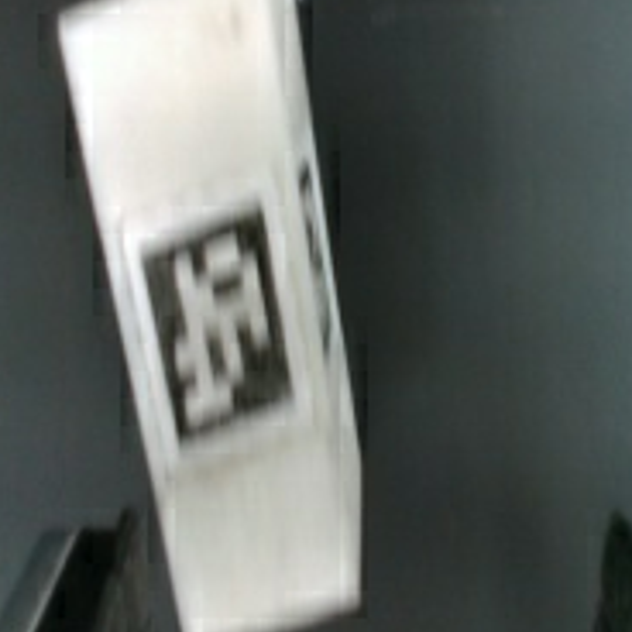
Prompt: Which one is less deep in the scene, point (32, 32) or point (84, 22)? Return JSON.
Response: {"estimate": "point (84, 22)"}

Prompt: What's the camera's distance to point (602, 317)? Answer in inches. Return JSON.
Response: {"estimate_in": 4.3}

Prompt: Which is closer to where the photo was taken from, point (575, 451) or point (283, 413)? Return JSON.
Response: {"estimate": "point (283, 413)"}

